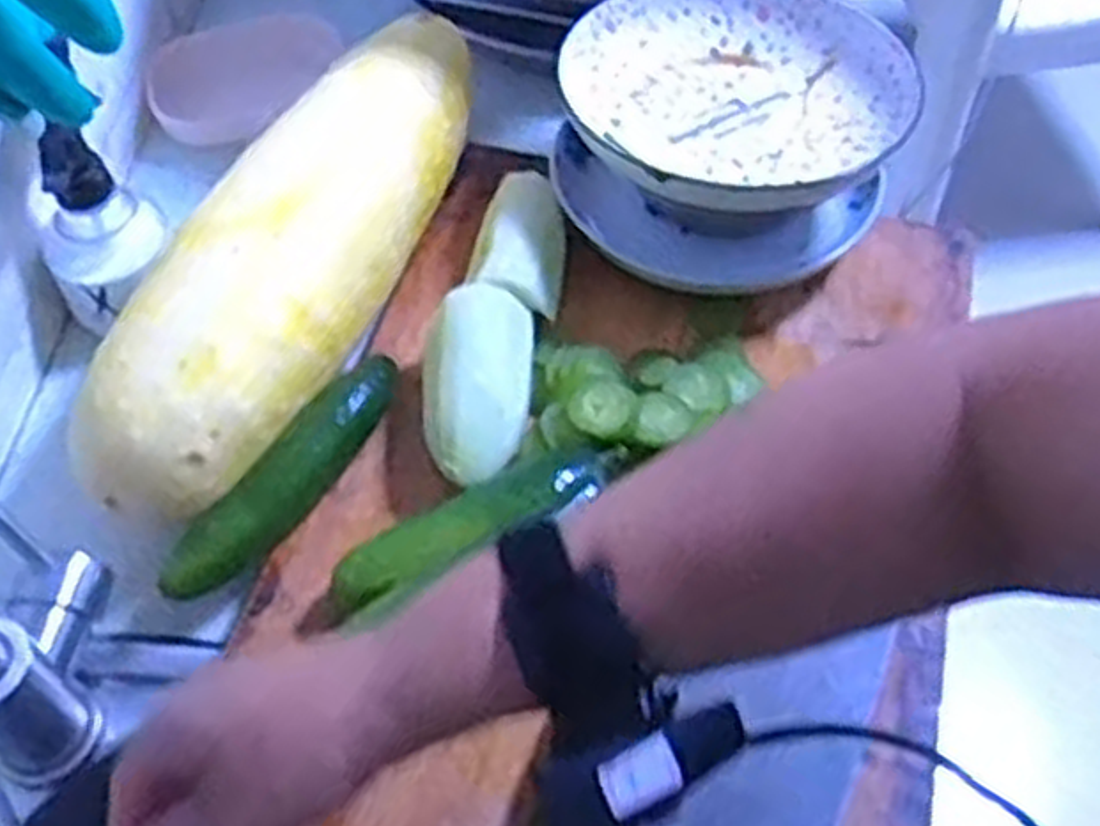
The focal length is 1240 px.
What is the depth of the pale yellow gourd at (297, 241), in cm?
67.3
